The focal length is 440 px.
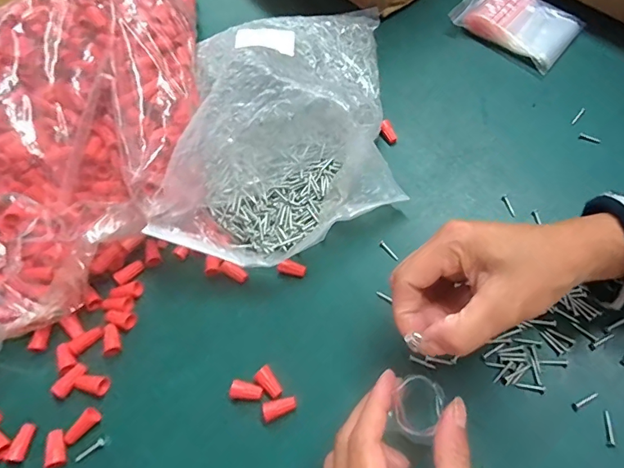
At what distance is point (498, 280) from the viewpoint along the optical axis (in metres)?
0.238

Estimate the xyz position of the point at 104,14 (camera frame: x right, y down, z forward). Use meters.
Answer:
(-0.178, -0.194, 0.400)

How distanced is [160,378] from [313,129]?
241 mm

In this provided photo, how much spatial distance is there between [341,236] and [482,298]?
0.525 feet

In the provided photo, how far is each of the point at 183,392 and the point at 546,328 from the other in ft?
0.895

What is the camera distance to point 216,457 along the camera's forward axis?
0.337m

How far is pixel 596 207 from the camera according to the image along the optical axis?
263mm

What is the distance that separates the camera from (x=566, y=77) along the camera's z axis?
1.273 feet

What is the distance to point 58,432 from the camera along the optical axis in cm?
36.5

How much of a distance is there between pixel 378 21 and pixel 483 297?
339mm

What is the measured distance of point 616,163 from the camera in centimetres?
35.6

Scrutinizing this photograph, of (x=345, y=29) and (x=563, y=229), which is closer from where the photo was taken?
(x=563, y=229)

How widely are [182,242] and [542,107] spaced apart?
1.123 feet

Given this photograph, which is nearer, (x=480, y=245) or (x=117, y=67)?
(x=480, y=245)

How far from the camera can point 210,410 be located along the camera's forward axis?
1.148ft

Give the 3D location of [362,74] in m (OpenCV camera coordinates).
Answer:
(0.047, -0.149, 0.394)

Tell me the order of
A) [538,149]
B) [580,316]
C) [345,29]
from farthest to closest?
[345,29], [538,149], [580,316]

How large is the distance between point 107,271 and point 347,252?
0.198 m

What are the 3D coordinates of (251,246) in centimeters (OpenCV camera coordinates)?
(-4.8, 0.8, 38.6)

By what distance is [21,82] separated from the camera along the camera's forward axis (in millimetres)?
399

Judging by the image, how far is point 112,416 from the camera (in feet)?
1.204

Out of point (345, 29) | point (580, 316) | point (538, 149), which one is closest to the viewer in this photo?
point (580, 316)
